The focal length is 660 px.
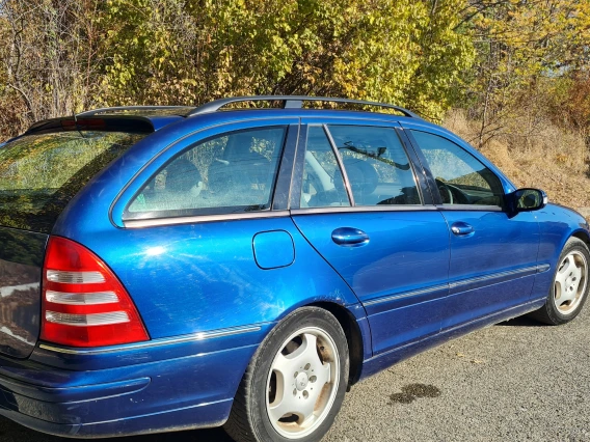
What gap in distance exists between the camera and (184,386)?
8.80 ft

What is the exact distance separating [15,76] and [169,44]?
205 centimetres

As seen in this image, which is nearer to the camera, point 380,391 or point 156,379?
point 156,379

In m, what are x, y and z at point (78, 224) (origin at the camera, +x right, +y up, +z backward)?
(-0.83, -0.01, -2.51)

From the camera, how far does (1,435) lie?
3267 millimetres

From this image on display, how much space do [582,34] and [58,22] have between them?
12787mm

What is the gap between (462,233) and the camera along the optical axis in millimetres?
4136

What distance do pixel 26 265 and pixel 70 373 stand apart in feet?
1.50

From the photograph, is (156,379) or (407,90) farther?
(407,90)

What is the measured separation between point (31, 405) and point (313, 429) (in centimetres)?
136

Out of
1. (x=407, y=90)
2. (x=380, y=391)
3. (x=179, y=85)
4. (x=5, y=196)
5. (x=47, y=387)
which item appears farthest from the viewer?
(x=407, y=90)

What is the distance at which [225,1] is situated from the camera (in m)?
8.78

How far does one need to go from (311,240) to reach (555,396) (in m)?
1.93

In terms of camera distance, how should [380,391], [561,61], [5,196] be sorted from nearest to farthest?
[5,196], [380,391], [561,61]

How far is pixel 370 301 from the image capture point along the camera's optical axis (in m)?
3.45

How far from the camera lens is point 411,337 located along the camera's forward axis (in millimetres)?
3830

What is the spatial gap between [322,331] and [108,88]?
6.44 meters

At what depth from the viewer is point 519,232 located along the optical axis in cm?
472

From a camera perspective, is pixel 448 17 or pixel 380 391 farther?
pixel 448 17

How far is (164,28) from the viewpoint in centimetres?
861

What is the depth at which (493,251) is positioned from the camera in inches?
174

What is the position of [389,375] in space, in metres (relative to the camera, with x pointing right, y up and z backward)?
(0.61, -1.00, -4.32)

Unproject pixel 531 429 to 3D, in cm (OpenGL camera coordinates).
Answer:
(124, -110, -355)
